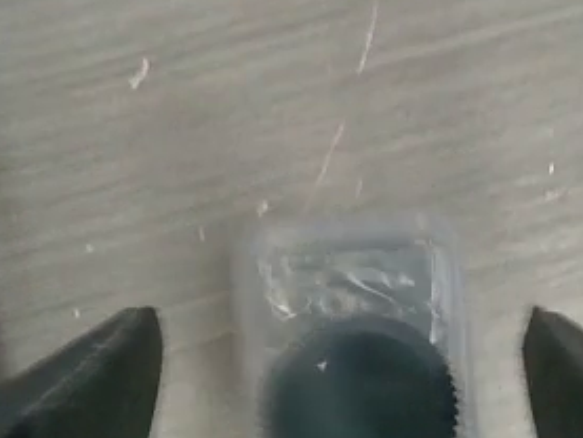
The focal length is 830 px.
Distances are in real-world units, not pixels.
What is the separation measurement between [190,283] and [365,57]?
113mm

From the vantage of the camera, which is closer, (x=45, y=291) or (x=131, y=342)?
(x=131, y=342)

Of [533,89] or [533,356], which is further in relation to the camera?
[533,89]

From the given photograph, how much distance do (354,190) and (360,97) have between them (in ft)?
0.124

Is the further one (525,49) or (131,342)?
(525,49)

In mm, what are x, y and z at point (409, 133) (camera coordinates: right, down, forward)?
(47, -34, 330)

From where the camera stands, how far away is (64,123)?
0.332 m

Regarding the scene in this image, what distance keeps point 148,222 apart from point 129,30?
77 millimetres

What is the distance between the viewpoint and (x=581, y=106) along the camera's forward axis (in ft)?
1.084

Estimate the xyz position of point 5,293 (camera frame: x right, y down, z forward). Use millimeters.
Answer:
(-109, 29, 324)

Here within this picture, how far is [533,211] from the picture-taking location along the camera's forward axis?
32.6 cm

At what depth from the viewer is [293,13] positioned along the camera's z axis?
336mm

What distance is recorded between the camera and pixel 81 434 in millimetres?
108

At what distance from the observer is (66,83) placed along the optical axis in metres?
0.334

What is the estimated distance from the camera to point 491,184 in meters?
0.327

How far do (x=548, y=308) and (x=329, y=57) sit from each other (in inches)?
5.23

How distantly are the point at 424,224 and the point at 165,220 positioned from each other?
0.101 meters

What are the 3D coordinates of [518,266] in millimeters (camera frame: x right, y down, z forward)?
(90, 19, 323)

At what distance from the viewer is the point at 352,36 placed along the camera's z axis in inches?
13.18

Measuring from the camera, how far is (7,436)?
91 mm

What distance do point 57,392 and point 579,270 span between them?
26.1cm
